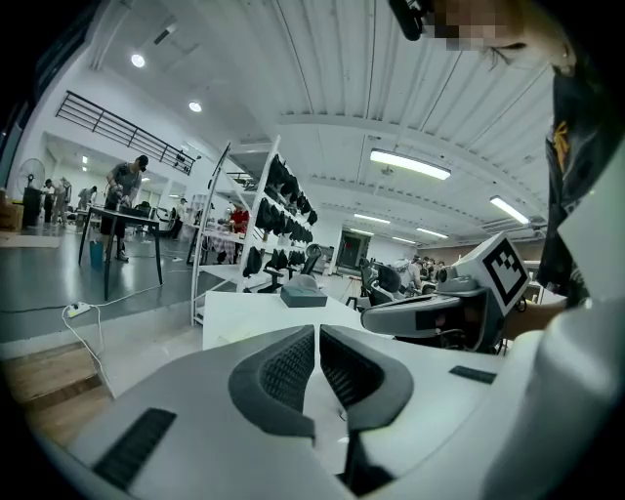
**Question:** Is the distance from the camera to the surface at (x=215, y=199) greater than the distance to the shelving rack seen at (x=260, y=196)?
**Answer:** yes

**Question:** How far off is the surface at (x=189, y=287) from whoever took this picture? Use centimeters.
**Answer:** In this image, the depth of the surface at (x=189, y=287) is roughly 148.3 cm.

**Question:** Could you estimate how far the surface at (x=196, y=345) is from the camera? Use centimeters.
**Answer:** Looking through the camera, the surface at (x=196, y=345) is about 106.4 cm away.

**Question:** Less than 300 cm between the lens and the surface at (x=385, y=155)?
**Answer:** yes

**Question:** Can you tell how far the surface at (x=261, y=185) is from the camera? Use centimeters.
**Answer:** From the viewpoint of this photo, the surface at (x=261, y=185) is 110.8 cm away.

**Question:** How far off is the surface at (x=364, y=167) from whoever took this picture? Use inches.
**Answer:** Measured from the camera, the surface at (x=364, y=167) is 104.1 in away.

